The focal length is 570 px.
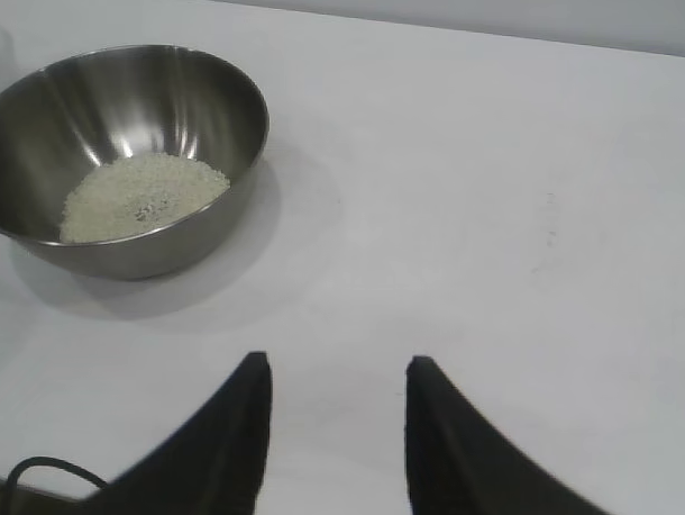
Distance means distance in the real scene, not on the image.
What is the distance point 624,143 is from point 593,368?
0.24m

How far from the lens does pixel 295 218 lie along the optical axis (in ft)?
1.47

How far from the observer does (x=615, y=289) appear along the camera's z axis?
0.40 meters

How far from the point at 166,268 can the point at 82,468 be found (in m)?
0.13

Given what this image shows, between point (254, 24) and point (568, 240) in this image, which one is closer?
point (568, 240)

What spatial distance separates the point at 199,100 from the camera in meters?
0.48

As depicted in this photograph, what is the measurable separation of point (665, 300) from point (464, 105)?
9.77 inches

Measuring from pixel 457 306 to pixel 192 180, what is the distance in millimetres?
235

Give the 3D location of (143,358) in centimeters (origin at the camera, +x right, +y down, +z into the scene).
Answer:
(-12.6, 6.4, 36.9)

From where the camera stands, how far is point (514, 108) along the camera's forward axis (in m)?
0.54

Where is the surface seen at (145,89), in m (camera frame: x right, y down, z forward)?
(-0.165, -0.141, 0.482)

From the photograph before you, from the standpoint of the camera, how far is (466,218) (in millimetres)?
445

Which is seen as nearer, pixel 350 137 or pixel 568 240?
pixel 568 240

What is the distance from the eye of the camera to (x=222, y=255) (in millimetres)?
423

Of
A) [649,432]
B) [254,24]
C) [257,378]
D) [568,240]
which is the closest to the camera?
[257,378]

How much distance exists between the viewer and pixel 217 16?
0.66 metres

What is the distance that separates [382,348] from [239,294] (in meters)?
0.11

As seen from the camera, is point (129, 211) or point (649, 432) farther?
point (129, 211)

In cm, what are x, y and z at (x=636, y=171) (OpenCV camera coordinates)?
(24.3, -7.1, 48.0)

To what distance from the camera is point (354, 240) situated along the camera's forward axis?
433 mm

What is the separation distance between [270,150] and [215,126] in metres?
0.05

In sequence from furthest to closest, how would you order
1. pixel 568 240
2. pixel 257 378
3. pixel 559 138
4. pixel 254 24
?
pixel 254 24, pixel 559 138, pixel 568 240, pixel 257 378

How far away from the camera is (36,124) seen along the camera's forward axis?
1.450ft
